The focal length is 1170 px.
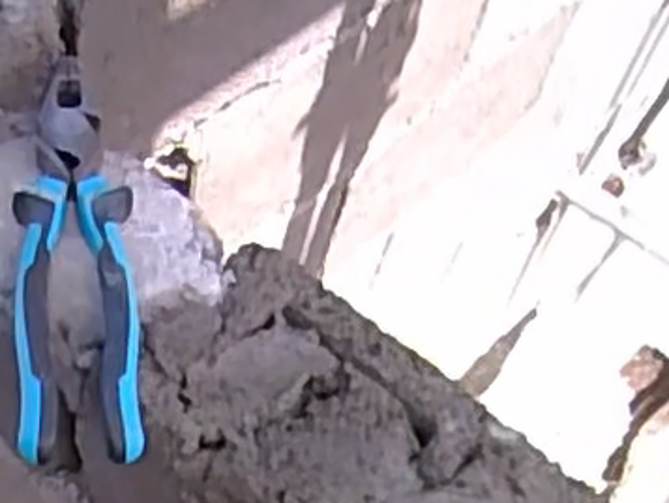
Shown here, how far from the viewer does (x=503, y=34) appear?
1.302 metres

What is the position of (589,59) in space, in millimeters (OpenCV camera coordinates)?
(323, -252, 1669)

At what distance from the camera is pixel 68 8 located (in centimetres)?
65.1

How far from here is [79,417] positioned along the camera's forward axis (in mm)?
558

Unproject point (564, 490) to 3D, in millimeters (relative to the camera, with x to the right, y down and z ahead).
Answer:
(97, 105, 544)

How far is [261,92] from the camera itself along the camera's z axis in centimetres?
90.7

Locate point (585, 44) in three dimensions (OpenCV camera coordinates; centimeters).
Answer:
(30.7, -26.2, 160.9)

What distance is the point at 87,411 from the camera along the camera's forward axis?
555 millimetres

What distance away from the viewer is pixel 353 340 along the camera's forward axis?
57.1cm

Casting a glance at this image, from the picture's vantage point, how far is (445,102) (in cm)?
129.0

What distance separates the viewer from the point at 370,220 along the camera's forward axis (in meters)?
1.347

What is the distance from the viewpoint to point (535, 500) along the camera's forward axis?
0.537 meters
